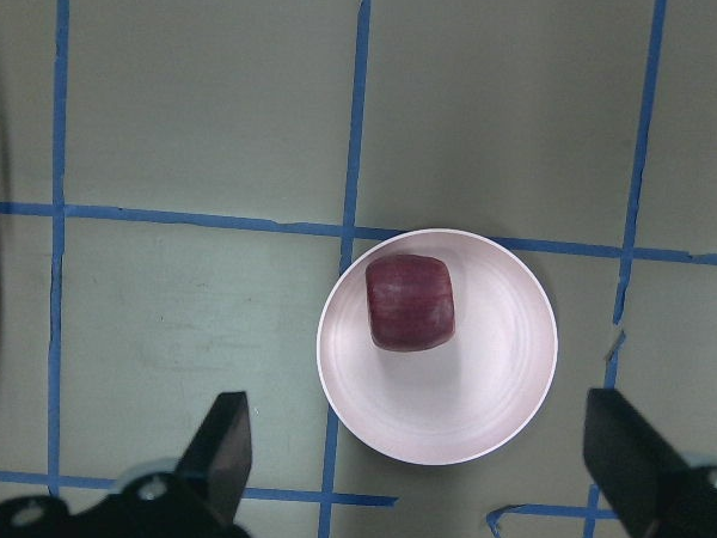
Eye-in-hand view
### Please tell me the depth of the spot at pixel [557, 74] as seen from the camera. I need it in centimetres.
44.7 cm

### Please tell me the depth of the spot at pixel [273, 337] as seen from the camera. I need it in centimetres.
47.5 cm

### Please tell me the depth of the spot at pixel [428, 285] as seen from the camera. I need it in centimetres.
39.4 cm

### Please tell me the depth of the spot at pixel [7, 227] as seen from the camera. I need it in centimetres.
46.4 cm

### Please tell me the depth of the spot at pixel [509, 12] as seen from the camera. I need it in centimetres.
44.1 cm

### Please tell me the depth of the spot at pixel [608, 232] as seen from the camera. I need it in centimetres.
46.3 cm

